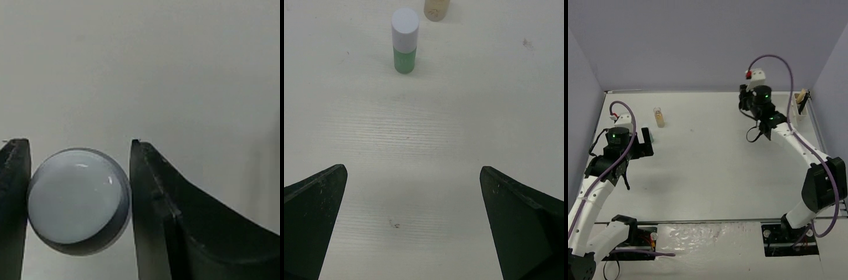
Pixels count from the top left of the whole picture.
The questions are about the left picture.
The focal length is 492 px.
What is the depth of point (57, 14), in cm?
45.2
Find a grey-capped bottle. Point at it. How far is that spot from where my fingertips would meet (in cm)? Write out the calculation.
Where the fingertips would meet: pixel (79, 151), depth ≈ 14.9 cm
Grey-capped bottle: pixel (79, 200), depth ≈ 12.2 cm
Forward = object depth - fingertip depth = 12.2 - 14.9 = -2.7 cm
Right of the fingertips ≈ 0.0 cm
Down from the fingertips ≈ 0.9 cm
Straight-line distance = sqrt(forward^2 + right^2 + down^2) = sqrt((-2.7)^2 + 0.0^2 + 0.9^2) = 2.8 cm
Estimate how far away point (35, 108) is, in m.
0.412
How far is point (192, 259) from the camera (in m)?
0.065
